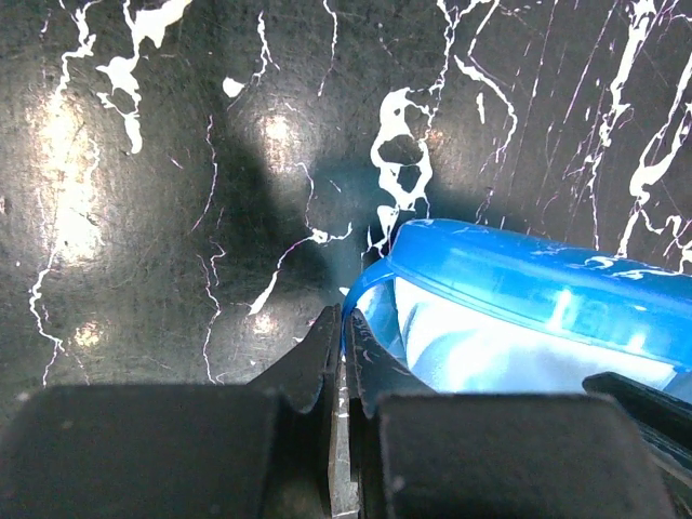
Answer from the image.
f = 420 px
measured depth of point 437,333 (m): 0.156
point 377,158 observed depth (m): 0.153
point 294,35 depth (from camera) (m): 0.131
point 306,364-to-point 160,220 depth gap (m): 0.045
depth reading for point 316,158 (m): 0.146
